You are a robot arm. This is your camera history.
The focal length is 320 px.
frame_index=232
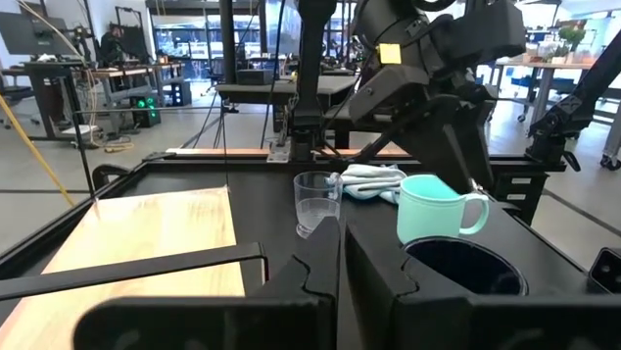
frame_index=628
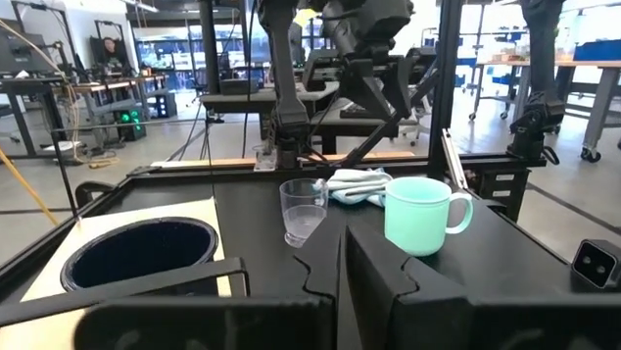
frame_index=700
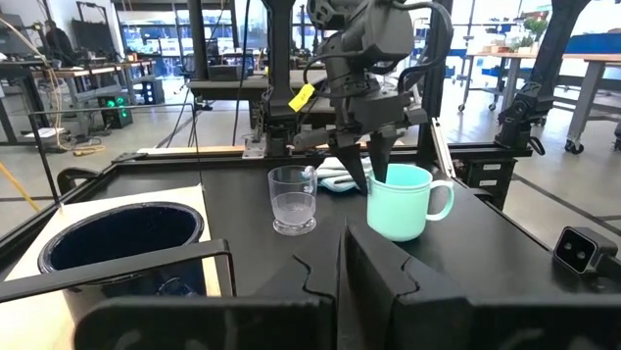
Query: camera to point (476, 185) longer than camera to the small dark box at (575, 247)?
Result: Yep.
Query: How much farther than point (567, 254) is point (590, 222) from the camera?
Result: Approx. 66.2 inches.
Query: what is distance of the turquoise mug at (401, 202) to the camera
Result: Approx. 16.1 inches.
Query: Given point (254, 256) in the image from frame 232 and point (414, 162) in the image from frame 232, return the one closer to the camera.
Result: Point (254, 256) in the image from frame 232.
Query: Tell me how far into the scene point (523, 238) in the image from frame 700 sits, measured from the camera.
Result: Approx. 17.4 inches.
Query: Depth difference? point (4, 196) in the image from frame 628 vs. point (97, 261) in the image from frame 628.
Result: Approx. 103.2 inches.
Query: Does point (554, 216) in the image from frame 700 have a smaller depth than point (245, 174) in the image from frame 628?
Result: Nope.
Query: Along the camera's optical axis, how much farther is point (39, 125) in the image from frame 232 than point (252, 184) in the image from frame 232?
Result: Approx. 119.9 inches.
